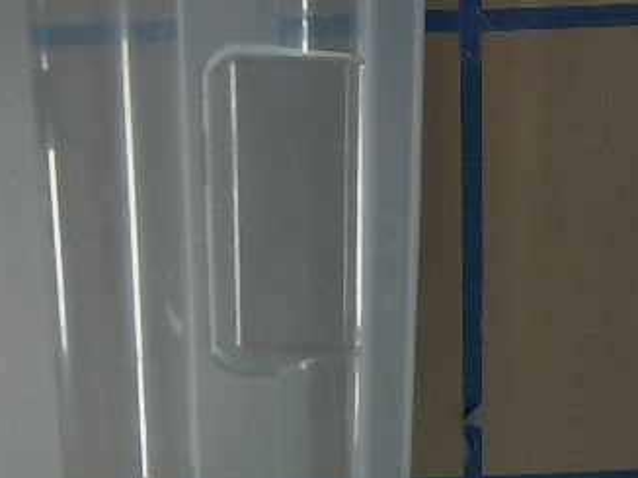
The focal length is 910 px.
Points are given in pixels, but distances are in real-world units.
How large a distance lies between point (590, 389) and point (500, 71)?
17.0 cm

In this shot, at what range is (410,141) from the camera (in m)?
0.267

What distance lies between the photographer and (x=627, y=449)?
1.525 ft

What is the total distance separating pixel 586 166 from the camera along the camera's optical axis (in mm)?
418

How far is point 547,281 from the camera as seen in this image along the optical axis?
0.438 meters

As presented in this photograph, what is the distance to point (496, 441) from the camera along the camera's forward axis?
468mm

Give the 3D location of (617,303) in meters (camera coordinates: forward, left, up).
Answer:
(0.439, -0.147, -0.032)

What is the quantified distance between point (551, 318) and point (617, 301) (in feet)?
0.110

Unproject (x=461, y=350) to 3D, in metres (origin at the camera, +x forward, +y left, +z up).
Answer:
(0.453, -0.071, -0.056)

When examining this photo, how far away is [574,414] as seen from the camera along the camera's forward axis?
0.460m

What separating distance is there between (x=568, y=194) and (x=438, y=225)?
0.064 metres

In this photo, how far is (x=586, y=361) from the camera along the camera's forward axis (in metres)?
0.450

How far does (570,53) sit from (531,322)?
134 mm

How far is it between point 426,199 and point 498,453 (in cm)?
14.2

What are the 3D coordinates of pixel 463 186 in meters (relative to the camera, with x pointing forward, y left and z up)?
(0.426, -0.068, 0.025)

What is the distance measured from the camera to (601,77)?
404 mm

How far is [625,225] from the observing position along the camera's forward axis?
42.6 cm
